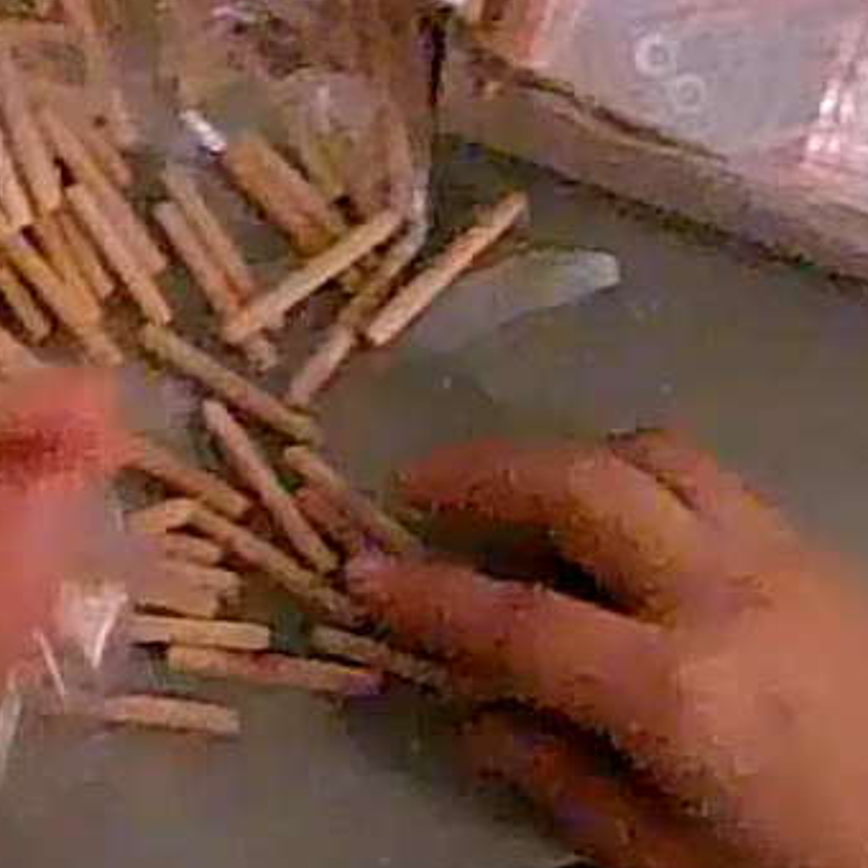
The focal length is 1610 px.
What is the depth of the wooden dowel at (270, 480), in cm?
37.4
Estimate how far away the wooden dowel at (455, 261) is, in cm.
38.3
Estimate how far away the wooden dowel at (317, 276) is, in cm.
38.5
